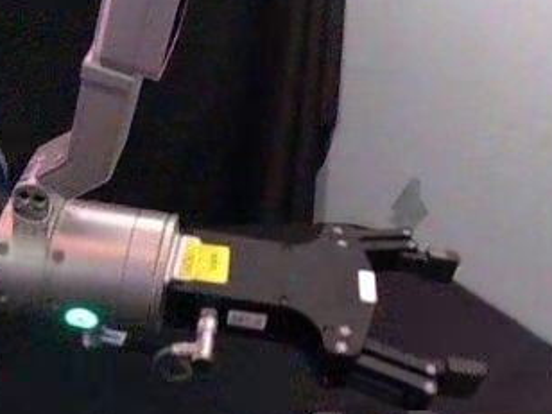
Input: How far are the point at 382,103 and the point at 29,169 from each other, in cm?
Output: 60.4 centimetres.
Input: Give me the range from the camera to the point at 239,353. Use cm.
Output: 53.5 centimetres.
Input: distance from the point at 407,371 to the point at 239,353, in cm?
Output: 24.8 centimetres.
